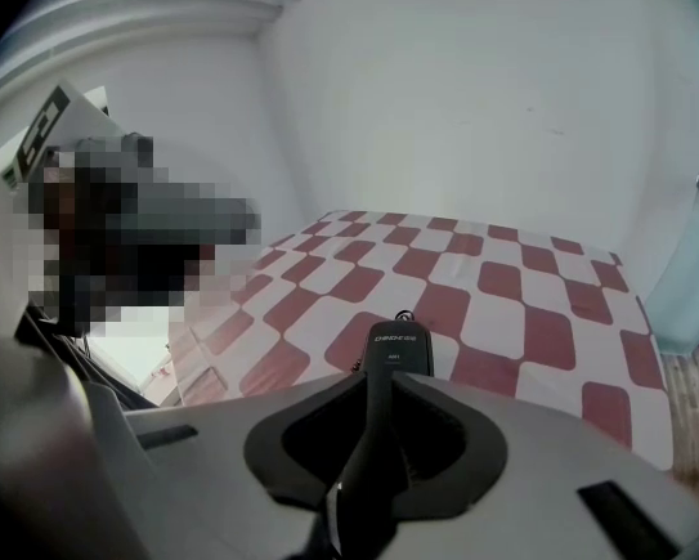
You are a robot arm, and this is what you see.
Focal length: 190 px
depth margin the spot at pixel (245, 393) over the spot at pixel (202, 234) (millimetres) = 115
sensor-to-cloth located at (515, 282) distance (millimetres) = 226
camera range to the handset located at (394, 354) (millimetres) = 137
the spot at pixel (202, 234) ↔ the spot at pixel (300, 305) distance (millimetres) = 226
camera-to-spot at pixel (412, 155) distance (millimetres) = 837
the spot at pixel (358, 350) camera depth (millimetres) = 217
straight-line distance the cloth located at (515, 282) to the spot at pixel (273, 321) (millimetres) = 369
